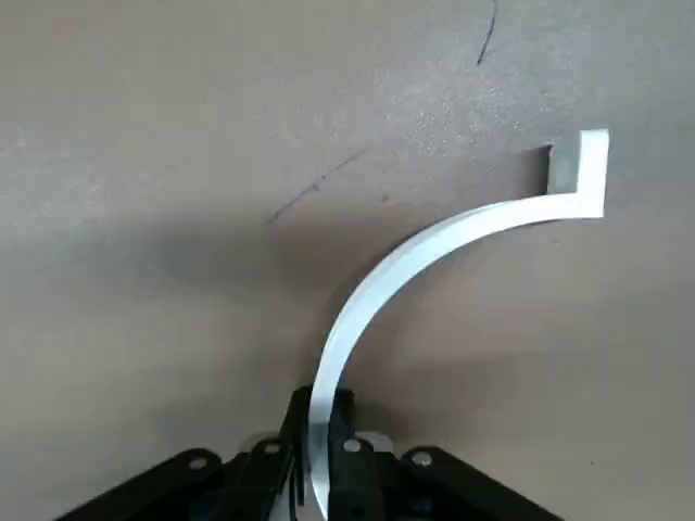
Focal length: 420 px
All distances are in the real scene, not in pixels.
The segment joining pixel 440,284 and pixel 34,485 has a length of 7.1in.
Between pixel 34,485 and pixel 479,282, the lens is nearest to pixel 479,282.
Going straight from pixel 171,132 to pixel 622,119 covers 5.8in.
Pixel 573,454 sits 6.1in from the camera.
The distance between the lens and pixel 622,119 is 5.2in.
In this image, the depth of pixel 440,284 is roughly 5.7in.
From the viewpoint of this photo, pixel 171,132 is 5.5in away.
Along the camera's viewing axis, pixel 624,80 is 5.2in out.
